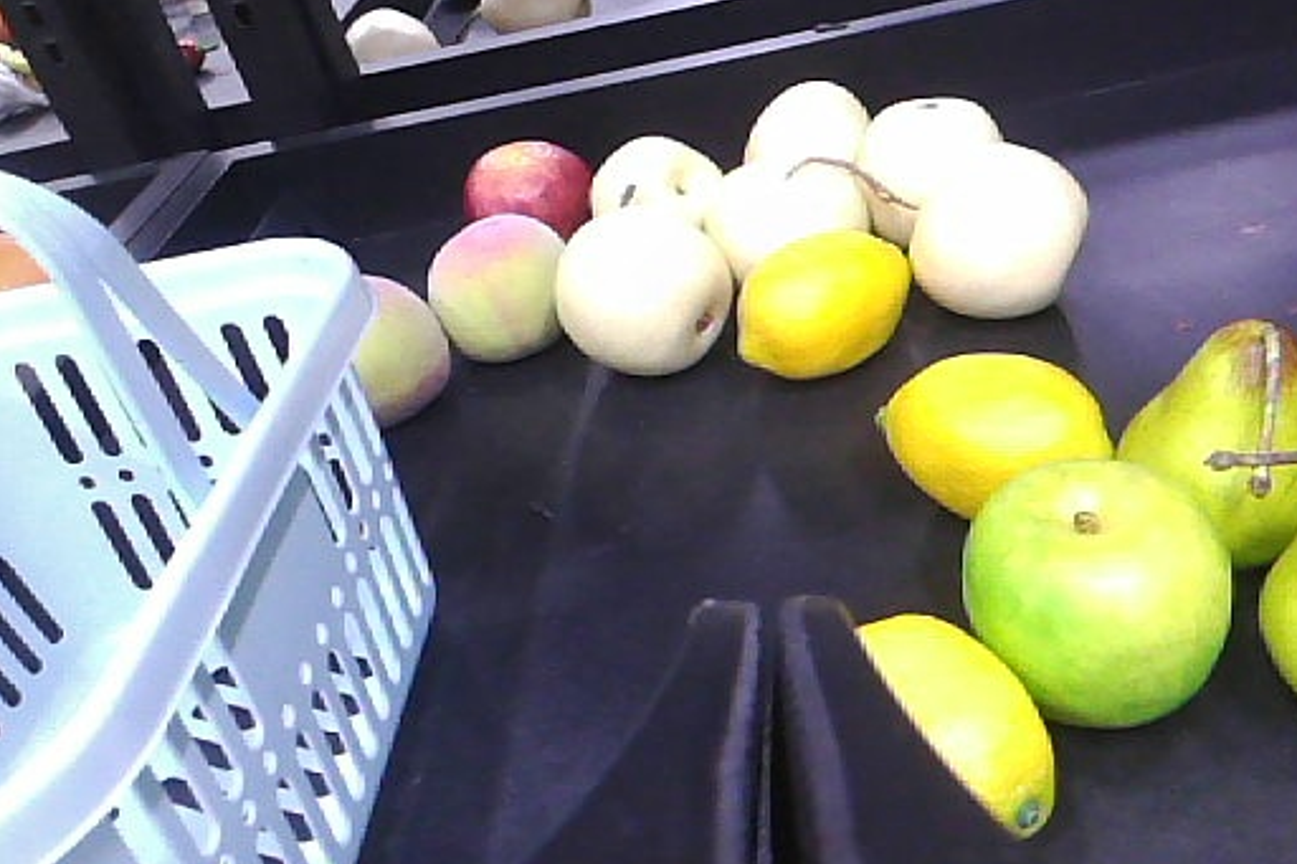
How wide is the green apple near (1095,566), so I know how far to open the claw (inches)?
3.0 inches
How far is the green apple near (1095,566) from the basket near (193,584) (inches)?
9.4 inches
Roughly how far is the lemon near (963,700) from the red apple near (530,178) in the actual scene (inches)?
17.7 inches
